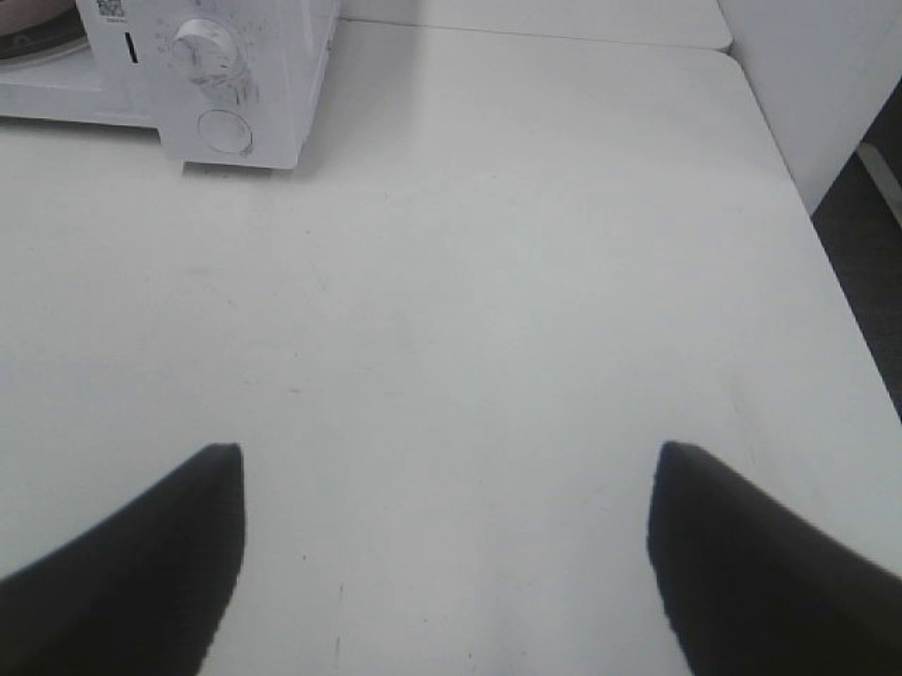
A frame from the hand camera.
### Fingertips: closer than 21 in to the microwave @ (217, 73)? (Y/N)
Y

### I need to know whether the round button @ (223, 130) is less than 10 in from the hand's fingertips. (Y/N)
N

